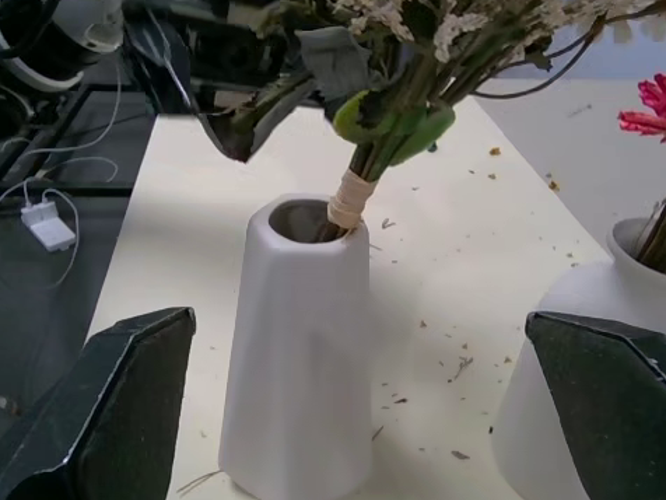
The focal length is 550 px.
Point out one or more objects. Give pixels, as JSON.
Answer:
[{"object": "rounded white vase", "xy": [529, 430]}]

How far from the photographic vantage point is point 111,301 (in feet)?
1.212

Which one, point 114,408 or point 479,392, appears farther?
point 479,392

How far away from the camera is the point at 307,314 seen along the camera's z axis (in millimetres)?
202

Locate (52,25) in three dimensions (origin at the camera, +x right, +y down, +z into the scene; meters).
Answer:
(-0.166, -0.132, 0.322)

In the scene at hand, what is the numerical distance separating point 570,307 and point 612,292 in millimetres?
16

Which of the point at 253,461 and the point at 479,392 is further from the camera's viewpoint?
the point at 479,392

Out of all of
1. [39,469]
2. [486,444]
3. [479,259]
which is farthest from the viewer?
[479,259]

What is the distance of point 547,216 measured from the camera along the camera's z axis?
496mm

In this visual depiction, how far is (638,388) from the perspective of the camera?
7.3cm

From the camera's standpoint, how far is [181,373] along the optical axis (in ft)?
0.310

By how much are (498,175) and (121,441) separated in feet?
1.729

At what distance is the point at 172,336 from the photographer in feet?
0.294

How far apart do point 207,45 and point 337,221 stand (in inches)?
3.72

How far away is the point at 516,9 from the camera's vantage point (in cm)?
13.7

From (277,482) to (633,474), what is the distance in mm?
187

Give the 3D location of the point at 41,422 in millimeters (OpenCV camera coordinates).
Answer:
(-33, 20, 60)

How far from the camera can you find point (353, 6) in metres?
0.149
